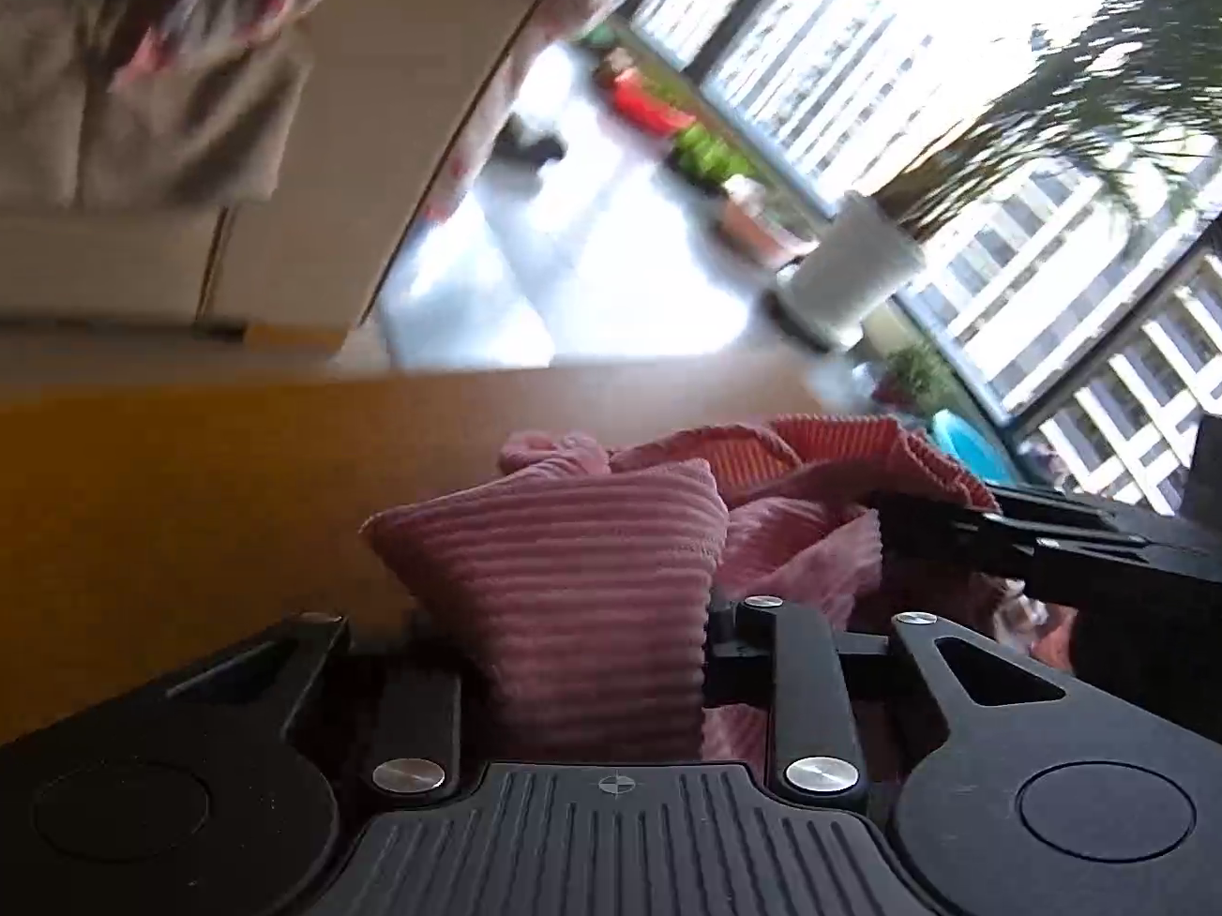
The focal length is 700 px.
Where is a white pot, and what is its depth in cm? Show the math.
Location: (864, 259)
Edges: (816, 247), (879, 304)
Apparent size = √((879 − 816)² + (304 − 247)²) = 85 px
Actual size ≈ 24.8 cm
Depth = focal length × actual size ÷ apparent size = 700 × 24.8 ÷ 85 = 204.2 cm
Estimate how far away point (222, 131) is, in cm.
56.5
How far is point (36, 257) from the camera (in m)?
0.53
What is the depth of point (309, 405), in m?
0.21
